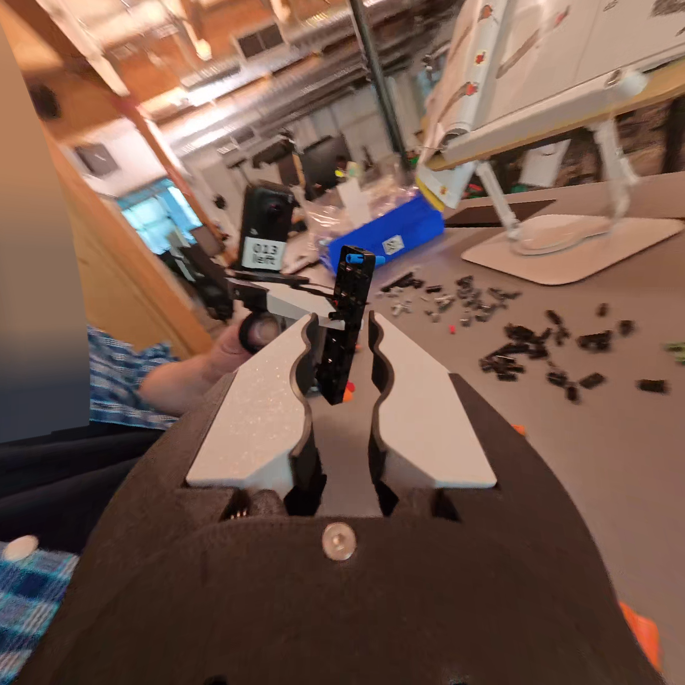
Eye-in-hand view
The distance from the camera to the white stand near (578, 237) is 39.1 cm.
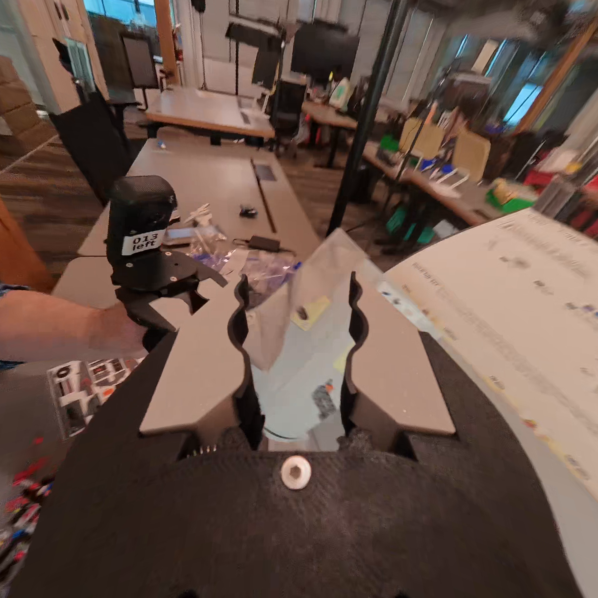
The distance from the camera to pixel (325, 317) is 18.4 cm.
